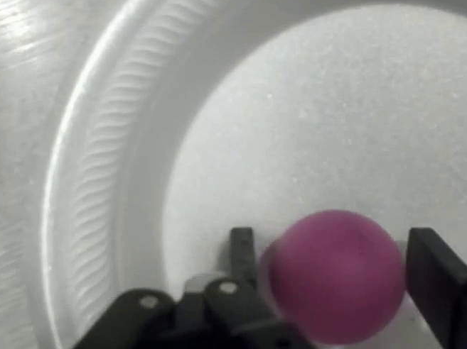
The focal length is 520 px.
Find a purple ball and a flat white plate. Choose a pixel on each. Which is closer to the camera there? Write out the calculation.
Purple ball: at (337, 277), depth ~ 14.1 cm
Flat white plate: at (416, 104), depth ~ 17.0 cm
Compare the depths: 14.1 < 17.0
Closer to the camera: purple ball
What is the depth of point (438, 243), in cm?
15.0
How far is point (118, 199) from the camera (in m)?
0.15
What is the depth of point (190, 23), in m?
0.15
